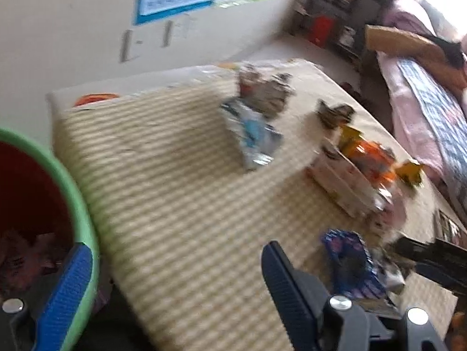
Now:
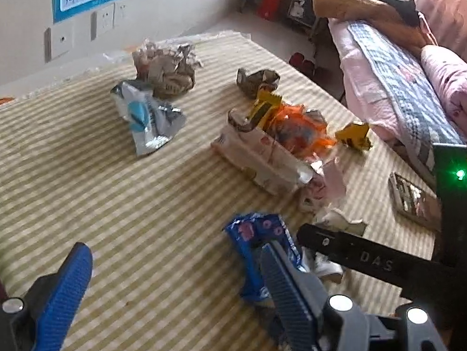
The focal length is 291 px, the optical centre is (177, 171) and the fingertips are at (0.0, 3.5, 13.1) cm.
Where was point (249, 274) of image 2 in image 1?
[337, 282]
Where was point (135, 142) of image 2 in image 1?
[244, 156]
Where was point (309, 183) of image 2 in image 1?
[382, 210]
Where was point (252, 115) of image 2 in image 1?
[336, 145]
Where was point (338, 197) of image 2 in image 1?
[399, 224]
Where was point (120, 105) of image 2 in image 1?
[229, 120]
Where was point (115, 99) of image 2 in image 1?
[222, 113]
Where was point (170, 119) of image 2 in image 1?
[274, 140]
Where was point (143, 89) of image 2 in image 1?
[254, 109]
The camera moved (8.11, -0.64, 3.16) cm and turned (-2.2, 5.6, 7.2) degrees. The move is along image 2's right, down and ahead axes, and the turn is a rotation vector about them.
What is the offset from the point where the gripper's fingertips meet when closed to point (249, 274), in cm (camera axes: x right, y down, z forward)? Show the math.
In image 1: (337, 282)
Lens distortion: too large to triangulate
Depth ≈ 20.7 cm
Right of the camera ≈ 5.5 cm
Down from the camera ≈ 7.9 cm
Offset = (right, down, depth) - fingertips = (5.5, 7.9, 20.7) - (0.0, 3.5, 13.1) = (5.5, 4.4, 7.6) cm
Is that point where the fingertips would close? no
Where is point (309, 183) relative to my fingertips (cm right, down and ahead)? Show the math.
In image 1: (382, 210)
Lens distortion: too large to triangulate
Depth ≈ 26.6 cm
Right of the camera ≈ 13.0 cm
Down from the camera ≈ 1.3 cm
Offset = (right, down, depth) - fingertips = (13.0, 1.3, 26.6) - (0.0, 3.5, 13.1) = (13.0, -2.2, 13.5) cm
Is that point where the fingertips would close? no
